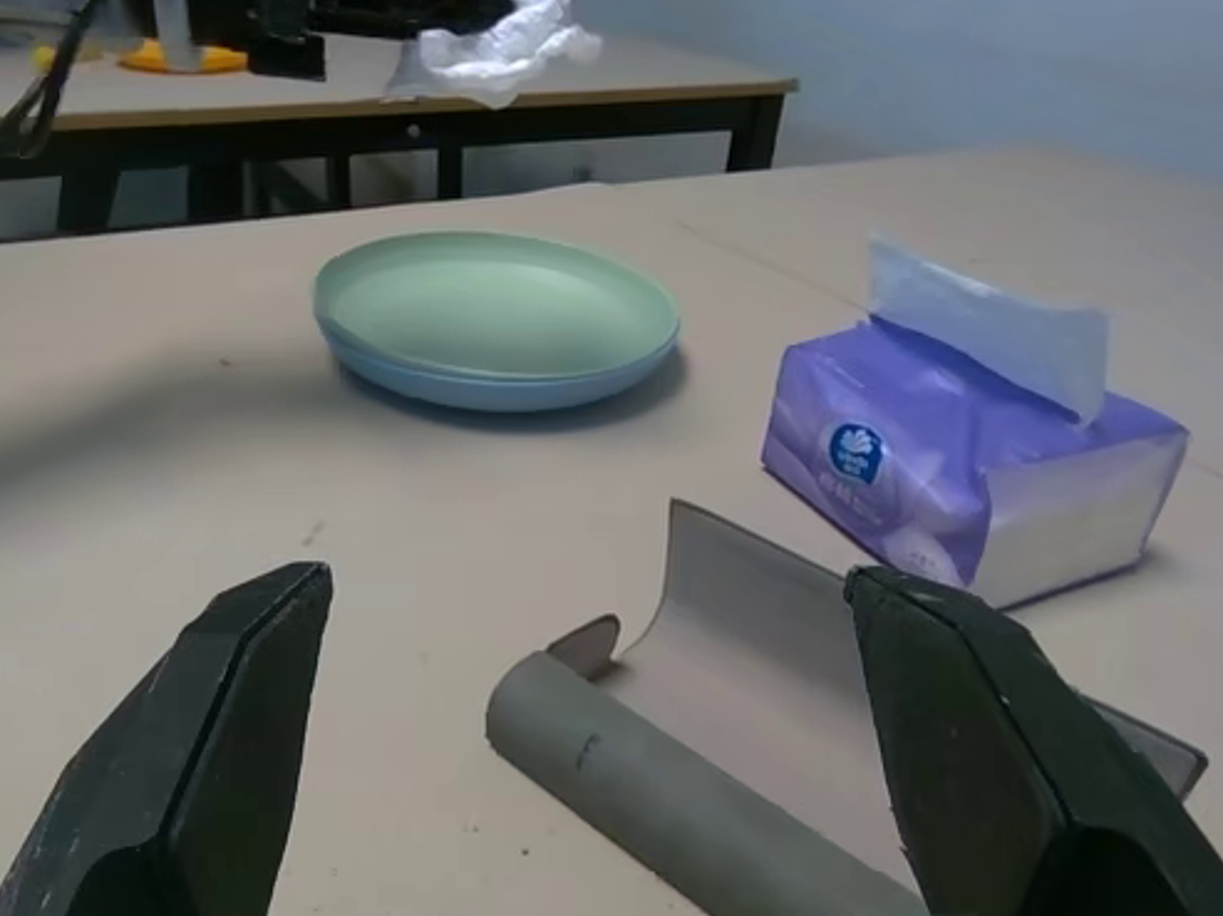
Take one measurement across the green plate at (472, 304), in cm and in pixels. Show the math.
Actual span: about 18.9 cm
Edges: (316, 291), (679, 322)
Apparent span = sqrt((679 - 316)^2 + (322 - 291)^2) = 364 px
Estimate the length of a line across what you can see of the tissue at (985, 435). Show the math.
Actual span: about 14.6 cm
Edges: (785, 359), (1161, 502)
Apparent span = sqrt((1161 - 785)^2 + (502 - 359)^2) = 402 px
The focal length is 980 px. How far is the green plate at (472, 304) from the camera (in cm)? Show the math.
Depth = focal length * actual span / apparent span = 980 * 18.9 / 364 = 50.9 cm
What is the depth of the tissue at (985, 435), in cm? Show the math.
Depth = focal length * actual span / apparent span = 980 * 14.6 / 402 = 35.6 cm
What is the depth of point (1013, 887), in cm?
8.3
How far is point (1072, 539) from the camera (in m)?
0.351
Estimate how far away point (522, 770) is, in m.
0.275
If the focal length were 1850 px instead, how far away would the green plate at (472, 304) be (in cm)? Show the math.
Depth = focal length * actual span / apparent span = 1850 * 18.9 / 364 = 96.1 cm
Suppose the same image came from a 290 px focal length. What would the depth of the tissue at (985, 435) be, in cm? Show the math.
Depth = focal length * actual span / apparent span = 290 * 14.6 / 402 = 10.5 cm
